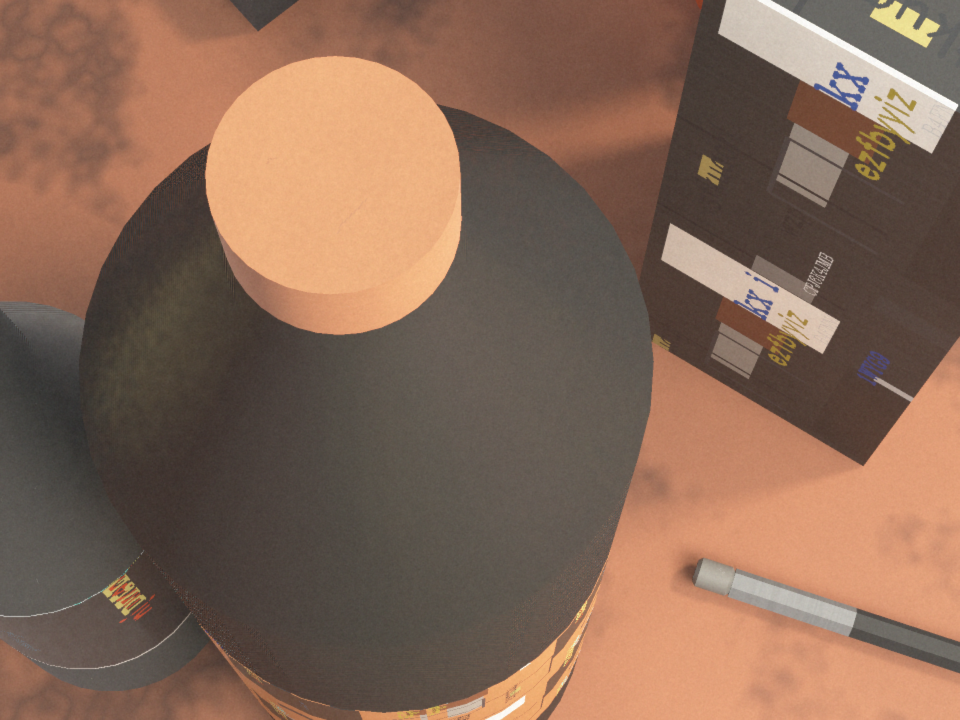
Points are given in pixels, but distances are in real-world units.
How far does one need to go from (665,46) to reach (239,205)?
361 millimetres

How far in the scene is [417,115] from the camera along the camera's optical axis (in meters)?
0.253

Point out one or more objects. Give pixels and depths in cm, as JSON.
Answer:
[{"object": "bottle", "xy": [372, 399], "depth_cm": 27.6}]

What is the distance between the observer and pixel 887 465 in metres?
0.560

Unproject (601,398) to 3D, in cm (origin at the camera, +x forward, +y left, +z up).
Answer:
(31.0, -1.8, -0.6)

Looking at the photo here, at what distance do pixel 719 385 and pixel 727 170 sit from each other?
0.441 feet

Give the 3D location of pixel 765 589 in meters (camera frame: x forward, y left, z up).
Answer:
(0.544, -0.073, -0.059)

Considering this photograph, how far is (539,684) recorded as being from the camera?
1.431 feet

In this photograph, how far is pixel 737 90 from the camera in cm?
40.5

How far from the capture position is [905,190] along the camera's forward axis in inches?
15.80

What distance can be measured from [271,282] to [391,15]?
1.181 feet

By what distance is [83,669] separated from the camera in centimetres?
50.6

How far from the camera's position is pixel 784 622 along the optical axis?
548mm

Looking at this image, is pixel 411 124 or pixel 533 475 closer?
pixel 411 124

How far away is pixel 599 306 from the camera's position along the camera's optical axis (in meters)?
0.311

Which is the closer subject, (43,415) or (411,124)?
(411,124)

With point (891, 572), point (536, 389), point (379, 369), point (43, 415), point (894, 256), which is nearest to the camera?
point (379, 369)

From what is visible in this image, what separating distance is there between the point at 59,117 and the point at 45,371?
219mm
